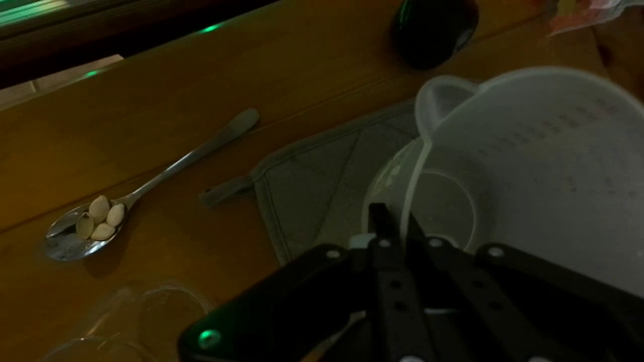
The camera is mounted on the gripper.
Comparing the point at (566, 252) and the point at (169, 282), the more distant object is the point at (169, 282).
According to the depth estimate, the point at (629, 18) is 304mm from the camera.
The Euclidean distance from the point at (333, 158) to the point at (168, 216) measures 133mm.
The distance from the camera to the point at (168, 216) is 278mm.
